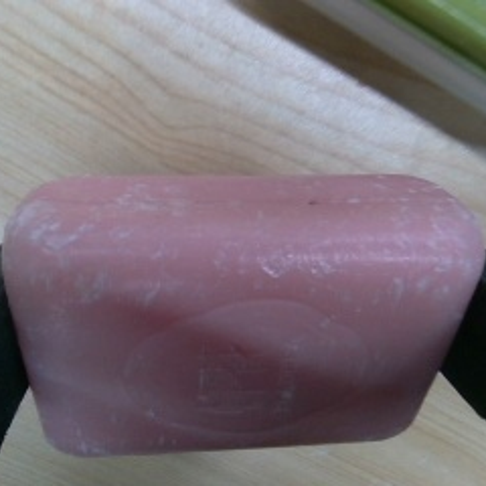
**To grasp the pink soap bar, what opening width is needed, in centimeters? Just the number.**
4.8

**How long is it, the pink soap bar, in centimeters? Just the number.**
7.0

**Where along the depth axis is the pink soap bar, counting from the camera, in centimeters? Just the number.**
6.4

